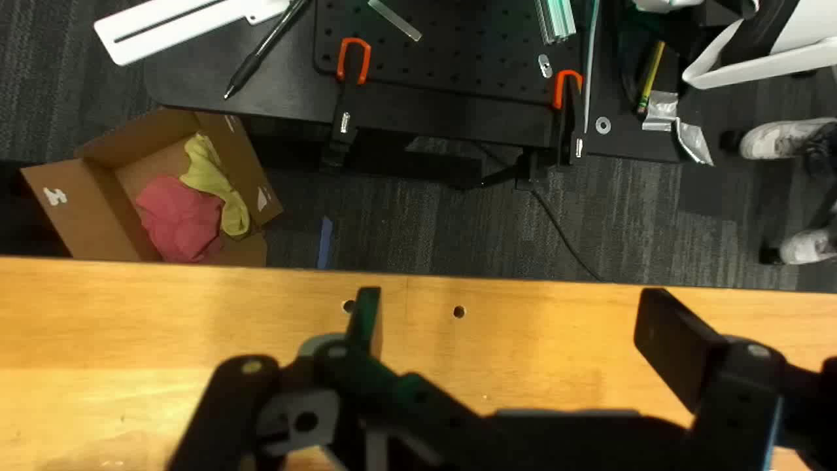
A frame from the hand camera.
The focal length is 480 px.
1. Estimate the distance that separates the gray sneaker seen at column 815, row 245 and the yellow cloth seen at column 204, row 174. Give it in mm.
It comes to 1814 mm.
